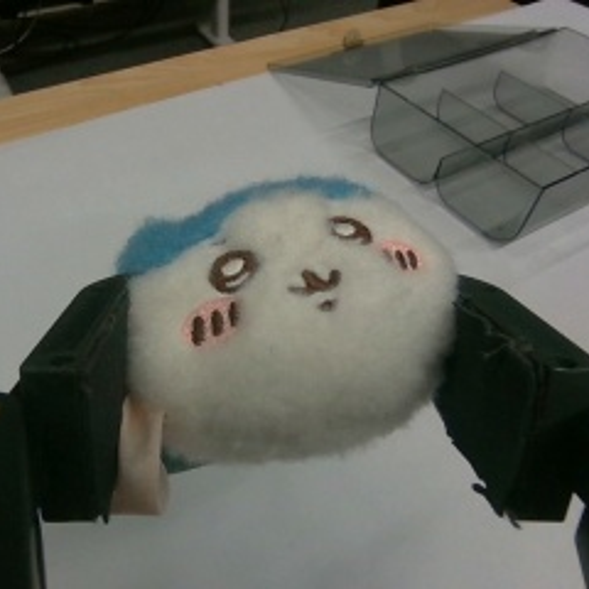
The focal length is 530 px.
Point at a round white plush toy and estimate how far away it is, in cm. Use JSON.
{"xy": [290, 285], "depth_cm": 7.3}
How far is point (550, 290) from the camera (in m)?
0.274
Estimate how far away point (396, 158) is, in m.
0.333
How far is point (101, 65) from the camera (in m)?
1.702
